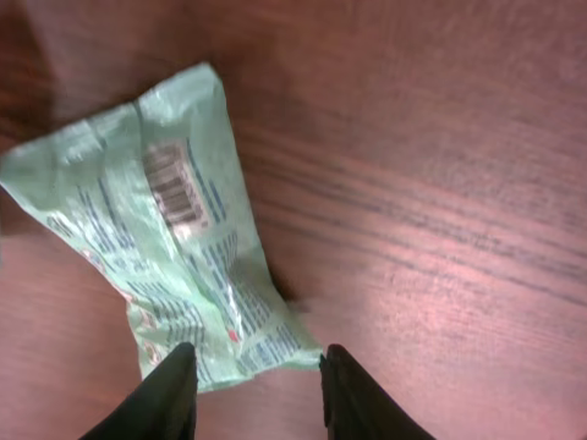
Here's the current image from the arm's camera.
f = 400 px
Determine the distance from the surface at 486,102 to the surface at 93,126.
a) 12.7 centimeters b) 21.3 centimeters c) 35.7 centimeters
a)
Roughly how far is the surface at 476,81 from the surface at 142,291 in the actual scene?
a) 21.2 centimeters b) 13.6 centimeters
b)
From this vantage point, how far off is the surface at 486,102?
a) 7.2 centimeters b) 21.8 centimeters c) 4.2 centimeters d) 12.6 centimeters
d)
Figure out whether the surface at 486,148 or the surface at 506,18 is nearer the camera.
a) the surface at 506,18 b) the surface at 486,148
a)
